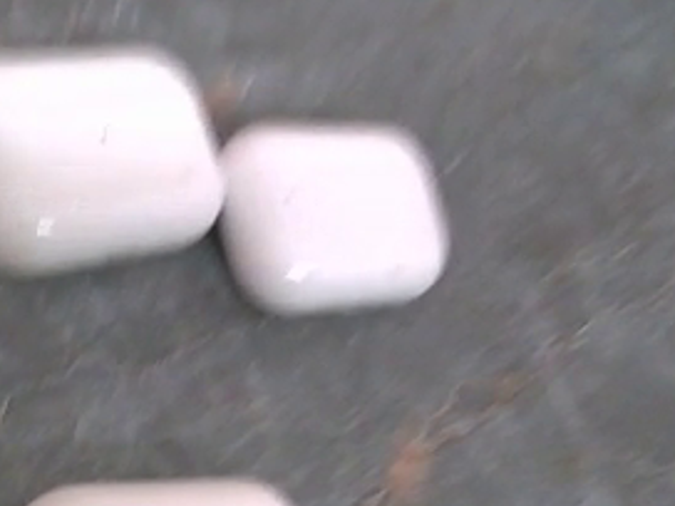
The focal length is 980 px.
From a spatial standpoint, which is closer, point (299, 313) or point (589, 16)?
point (299, 313)

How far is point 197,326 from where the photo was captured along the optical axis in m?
0.216

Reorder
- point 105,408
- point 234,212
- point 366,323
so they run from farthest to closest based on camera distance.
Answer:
point 366,323
point 234,212
point 105,408

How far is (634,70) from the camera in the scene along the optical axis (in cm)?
36.4

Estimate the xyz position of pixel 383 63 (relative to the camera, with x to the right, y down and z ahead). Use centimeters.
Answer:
(1.3, -5.4, 28.7)

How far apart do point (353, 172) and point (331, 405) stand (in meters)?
0.055

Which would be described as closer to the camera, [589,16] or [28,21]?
[28,21]

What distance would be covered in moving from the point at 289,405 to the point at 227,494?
0.041 meters

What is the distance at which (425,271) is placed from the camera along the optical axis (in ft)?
0.789

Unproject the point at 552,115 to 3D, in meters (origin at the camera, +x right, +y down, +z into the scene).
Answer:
(0.068, -0.044, 0.325)

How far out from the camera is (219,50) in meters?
0.252

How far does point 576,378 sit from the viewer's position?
283mm

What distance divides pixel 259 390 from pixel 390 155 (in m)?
0.067

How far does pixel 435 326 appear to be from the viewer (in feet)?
0.848

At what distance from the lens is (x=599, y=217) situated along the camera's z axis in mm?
317

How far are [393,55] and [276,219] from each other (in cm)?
9.4

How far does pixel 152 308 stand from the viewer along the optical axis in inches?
8.31

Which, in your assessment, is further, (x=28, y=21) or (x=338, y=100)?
(x=338, y=100)

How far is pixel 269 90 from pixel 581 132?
0.122m

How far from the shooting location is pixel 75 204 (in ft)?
0.621

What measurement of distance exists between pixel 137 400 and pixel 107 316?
1.9 cm

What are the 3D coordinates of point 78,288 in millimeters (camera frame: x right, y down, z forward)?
(-55, 8, 203)

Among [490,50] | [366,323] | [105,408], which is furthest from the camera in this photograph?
[490,50]
